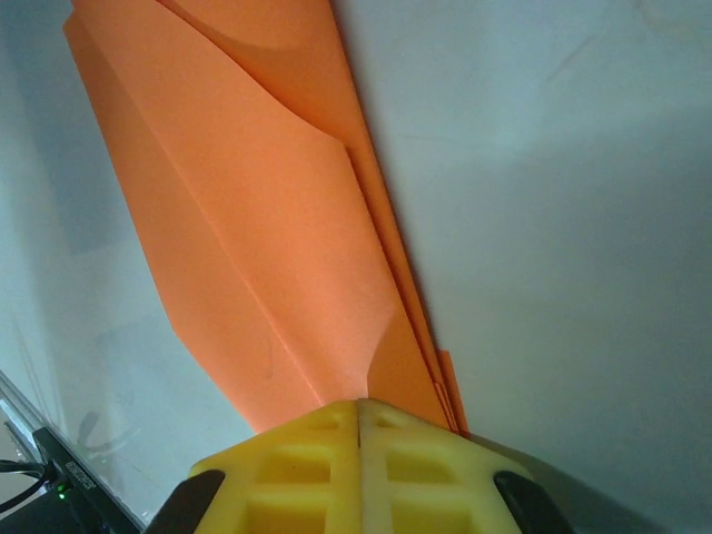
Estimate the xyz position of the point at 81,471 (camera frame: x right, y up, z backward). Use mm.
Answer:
(-211, -158, -335)

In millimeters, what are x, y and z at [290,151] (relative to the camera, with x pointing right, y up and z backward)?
(-11, 21, -79)

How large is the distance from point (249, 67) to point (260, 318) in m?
0.055

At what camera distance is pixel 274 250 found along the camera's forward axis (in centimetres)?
9.3

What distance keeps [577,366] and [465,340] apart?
1.7 cm

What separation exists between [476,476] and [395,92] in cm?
5.7

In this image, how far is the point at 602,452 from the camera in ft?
0.206

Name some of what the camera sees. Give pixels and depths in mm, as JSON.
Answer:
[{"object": "paper", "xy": [267, 224], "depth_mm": 91}]

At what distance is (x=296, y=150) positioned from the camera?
0.079 meters

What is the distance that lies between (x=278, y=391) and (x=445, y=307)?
0.189 ft

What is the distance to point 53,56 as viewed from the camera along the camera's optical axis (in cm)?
13.5

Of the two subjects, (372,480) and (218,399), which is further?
(218,399)

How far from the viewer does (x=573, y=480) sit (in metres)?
0.067

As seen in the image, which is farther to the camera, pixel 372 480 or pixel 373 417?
pixel 373 417

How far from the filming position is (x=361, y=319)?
8.2 centimetres

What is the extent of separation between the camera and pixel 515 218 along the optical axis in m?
0.060

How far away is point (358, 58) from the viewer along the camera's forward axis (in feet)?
0.221

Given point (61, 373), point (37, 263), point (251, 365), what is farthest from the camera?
point (61, 373)
